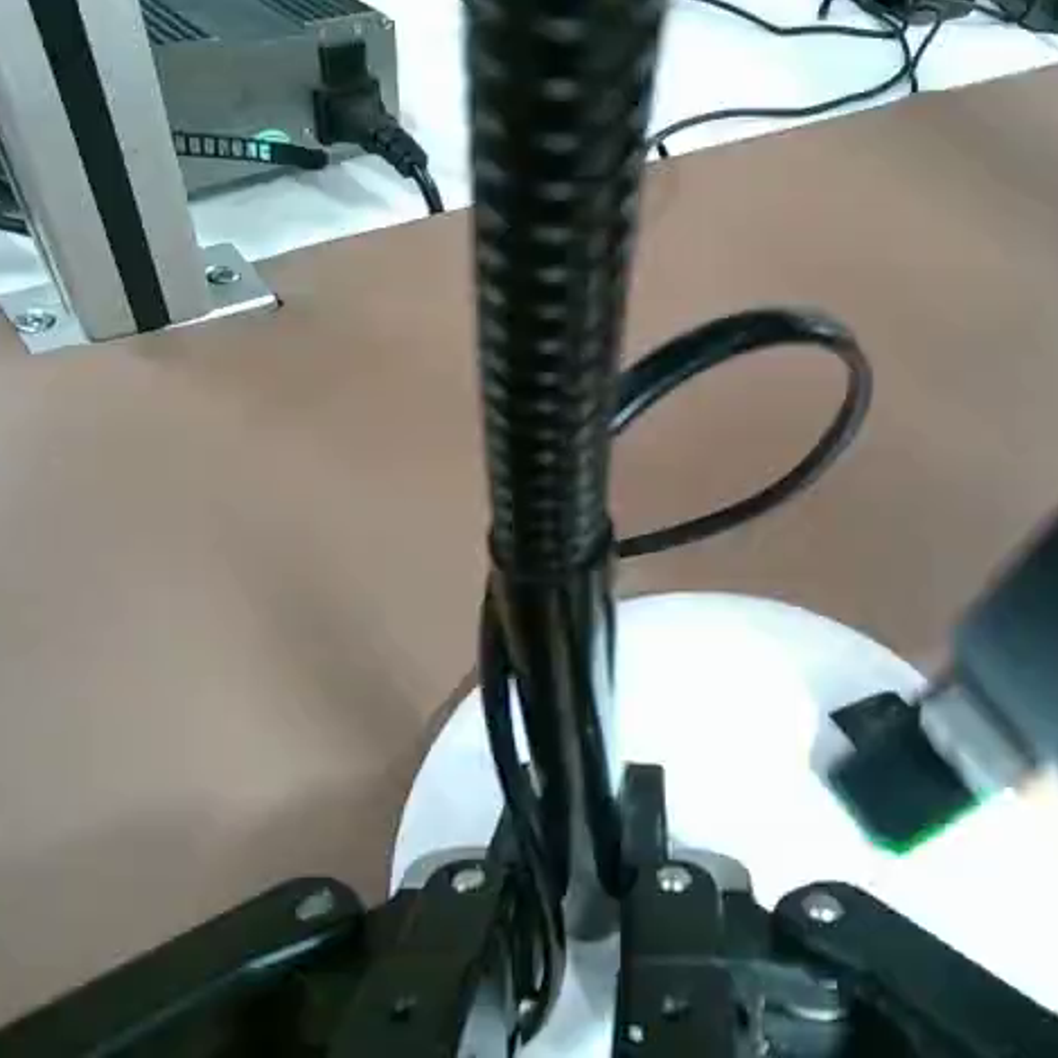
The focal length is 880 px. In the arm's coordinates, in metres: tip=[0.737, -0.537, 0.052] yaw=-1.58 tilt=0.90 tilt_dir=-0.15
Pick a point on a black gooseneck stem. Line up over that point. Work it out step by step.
Black gooseneck stem: pixel (549, 314)
Going straight down, the gripper lands at: (574, 902)
Error right in the image: about -0.015 m
Error up in the image: about -0.022 m (as if seen from straight overhead; perspective puts the point's pixel above the landing spot)
Image right, in the arm's axes = (cos(yaw), sin(yaw)) = (cos(-1.58), sin(-1.58)) = (-0.009, -1.000)
Image up, in the arm's axes = (-sin(yaw), cos(yaw)) = (1.000, -0.009)
Move = error right * image right + error up * image up = -0.015 * (-0.009, -1.000) + (-0.022) * (1.000, -0.009) = (-0.022, 0.015) m
Target = tip + move = (0.737, -0.537) + (-0.022, 0.015) = (0.715, -0.522) m
Length of the move = sqrt((-0.022)^2 + 0.015^2) = 0.027 m
Lined up already (within 0.02 m)? 0.027 >= 0.02, so no
